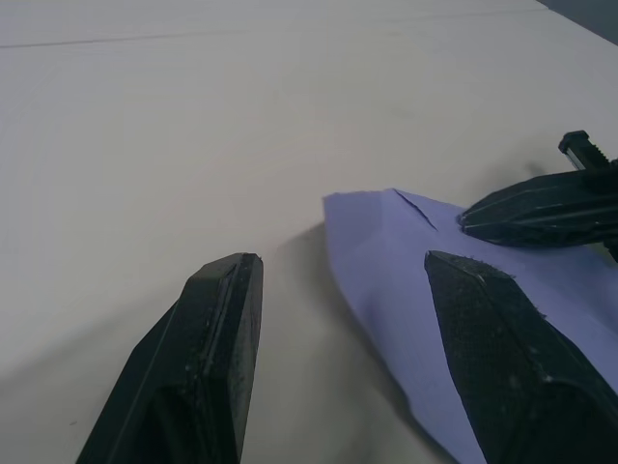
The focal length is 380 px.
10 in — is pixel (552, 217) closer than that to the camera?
yes

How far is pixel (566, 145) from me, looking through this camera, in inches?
around 7.4 in

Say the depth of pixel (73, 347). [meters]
around 0.107 m

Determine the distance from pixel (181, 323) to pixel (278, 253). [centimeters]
around 7.5 cm

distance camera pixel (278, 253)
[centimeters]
around 13.7 cm

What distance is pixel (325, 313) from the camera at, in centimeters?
around 12.5 cm

